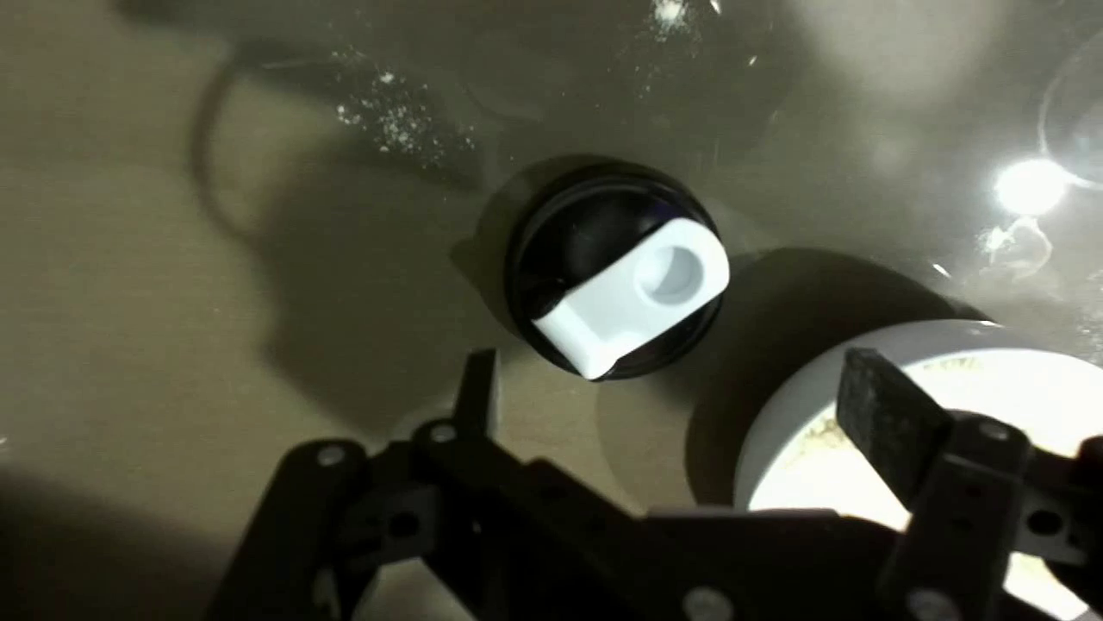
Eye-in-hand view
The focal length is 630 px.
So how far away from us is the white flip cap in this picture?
roughly 262 millimetres
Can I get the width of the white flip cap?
roughly 35 millimetres
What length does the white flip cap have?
roughly 78 millimetres
